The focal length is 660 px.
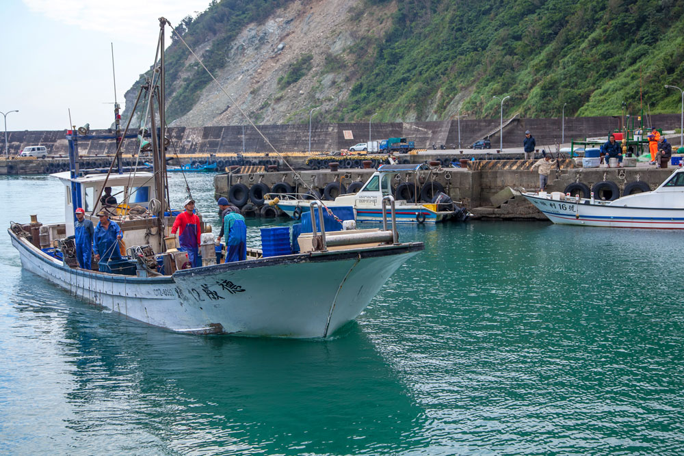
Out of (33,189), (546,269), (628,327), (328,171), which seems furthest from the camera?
(33,189)

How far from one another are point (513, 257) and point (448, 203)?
8.50 metres

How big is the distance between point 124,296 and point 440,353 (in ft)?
20.2

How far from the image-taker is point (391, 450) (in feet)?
25.8

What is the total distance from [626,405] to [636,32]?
184ft

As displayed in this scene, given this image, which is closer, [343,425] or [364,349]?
[343,425]

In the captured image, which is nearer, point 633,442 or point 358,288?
point 633,442

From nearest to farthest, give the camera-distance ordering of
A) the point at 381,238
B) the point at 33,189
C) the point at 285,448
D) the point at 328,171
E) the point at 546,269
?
1. the point at 285,448
2. the point at 381,238
3. the point at 546,269
4. the point at 328,171
5. the point at 33,189

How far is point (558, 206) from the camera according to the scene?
1053 inches

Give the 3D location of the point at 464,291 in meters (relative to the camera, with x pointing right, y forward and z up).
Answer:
(2.89, 15.45, -1.50)

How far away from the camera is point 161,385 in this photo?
9.78m

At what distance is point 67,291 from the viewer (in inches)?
620

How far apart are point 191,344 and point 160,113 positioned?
14.9ft

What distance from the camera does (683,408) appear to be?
8.84m

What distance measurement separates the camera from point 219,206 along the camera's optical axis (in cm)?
1120

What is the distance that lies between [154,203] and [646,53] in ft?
170

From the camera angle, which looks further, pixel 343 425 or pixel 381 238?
pixel 381 238

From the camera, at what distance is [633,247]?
21172 millimetres

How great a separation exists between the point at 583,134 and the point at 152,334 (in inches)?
1831

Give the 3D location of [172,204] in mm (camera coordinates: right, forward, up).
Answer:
(-9958, 38562, 1408)

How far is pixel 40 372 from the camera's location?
10.6m

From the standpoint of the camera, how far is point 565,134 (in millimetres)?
52375

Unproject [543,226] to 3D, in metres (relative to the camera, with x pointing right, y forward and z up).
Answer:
(8.28, 26.95, 0.06)
